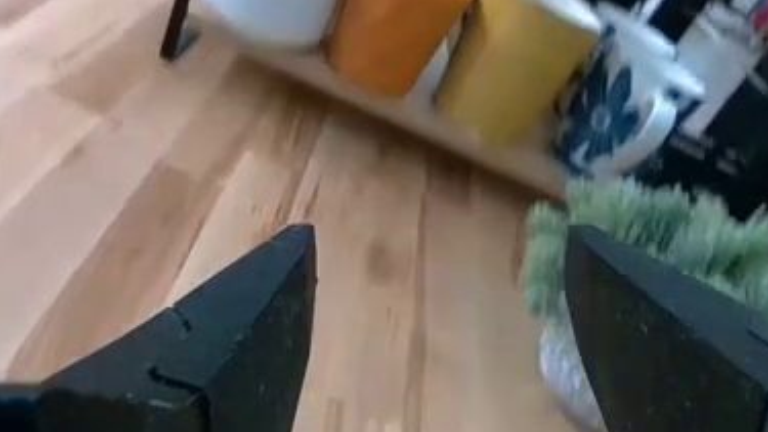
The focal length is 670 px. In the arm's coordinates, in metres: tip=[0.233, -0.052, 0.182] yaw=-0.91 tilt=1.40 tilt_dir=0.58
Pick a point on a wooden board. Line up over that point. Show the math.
Wooden board: pixel (523, 164)
Spot straight below the gripper: below the picture
Error right in the picture ≈ 0.176 m
Error up in the picture ≈ 0.360 m
Picture right, in the arm's axes = (cos(yaw), sin(yaw)) = (cos(-0.91), sin(-0.91)) = (0.614, -0.790)
Picture up, in the arm's axes = (-sin(yaw), cos(yaw)) = (0.790, 0.614)
Move = error right × picture right + error up × picture up = 0.176 × (0.614, -0.790) + 0.360 × (0.790, 0.614) = (0.392, 0.082) m
Target = tip + move = (0.233, -0.052) + (0.392, 0.082) = (0.625, 0.030) m
Length of the move = √(0.392² + 0.082²) = 0.400 m
Already lined up (within 0.02 m)? 0.400 ≥ 0.02, so no
